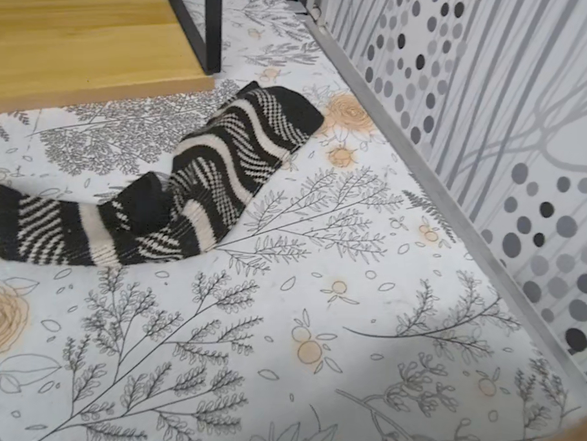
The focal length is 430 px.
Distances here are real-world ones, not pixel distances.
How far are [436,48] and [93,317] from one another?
0.352m

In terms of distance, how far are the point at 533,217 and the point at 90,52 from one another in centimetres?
36.3

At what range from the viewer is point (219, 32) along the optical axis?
1.051ft

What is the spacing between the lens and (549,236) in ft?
1.063

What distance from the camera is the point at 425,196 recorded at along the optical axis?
1.056ft

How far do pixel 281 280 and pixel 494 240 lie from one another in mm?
213

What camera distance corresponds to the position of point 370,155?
0.338 metres

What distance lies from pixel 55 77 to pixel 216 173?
15.4cm

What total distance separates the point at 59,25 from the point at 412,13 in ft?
1.032

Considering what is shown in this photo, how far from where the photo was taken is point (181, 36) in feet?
1.235

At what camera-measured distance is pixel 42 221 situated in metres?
0.221

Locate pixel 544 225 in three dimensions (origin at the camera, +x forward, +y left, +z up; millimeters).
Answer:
(327, -188, -4)

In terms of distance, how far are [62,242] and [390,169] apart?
228 mm

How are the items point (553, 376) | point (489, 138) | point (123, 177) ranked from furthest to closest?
point (489, 138)
point (123, 177)
point (553, 376)

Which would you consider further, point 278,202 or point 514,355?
point 278,202

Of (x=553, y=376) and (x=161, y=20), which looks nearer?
(x=553, y=376)

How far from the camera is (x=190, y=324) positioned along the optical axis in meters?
0.223

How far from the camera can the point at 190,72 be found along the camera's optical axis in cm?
34.7

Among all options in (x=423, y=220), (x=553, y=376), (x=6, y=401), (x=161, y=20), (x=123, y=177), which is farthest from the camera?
(x=161, y=20)

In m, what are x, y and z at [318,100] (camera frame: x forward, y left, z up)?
(0.372, -0.021, 0.095)

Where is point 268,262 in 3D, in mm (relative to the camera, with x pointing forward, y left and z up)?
(257, 15, -23)

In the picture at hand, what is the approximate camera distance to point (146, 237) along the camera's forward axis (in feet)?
0.732

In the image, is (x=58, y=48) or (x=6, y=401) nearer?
(x=6, y=401)
